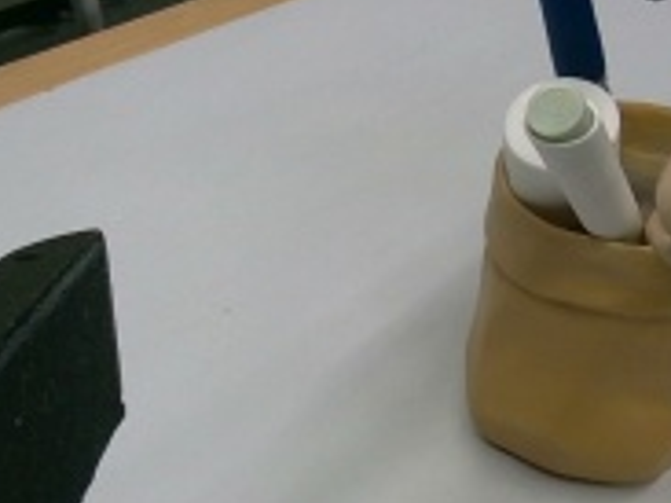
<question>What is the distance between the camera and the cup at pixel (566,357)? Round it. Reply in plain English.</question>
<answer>Looking through the camera, the cup at pixel (566,357) is about 20 centimetres away.</answer>
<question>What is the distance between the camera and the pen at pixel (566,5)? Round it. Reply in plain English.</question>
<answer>Looking through the camera, the pen at pixel (566,5) is about 18 centimetres away.</answer>
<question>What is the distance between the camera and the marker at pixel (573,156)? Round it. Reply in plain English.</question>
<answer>Looking through the camera, the marker at pixel (573,156) is about 14 centimetres away.</answer>
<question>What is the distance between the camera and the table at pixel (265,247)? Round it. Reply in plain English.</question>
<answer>Looking through the camera, the table at pixel (265,247) is about 32 centimetres away.</answer>
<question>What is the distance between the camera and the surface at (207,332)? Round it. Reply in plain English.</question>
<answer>Looking through the camera, the surface at (207,332) is about 28 centimetres away.</answer>
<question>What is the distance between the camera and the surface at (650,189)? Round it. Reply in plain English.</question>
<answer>Looking through the camera, the surface at (650,189) is about 24 centimetres away.</answer>
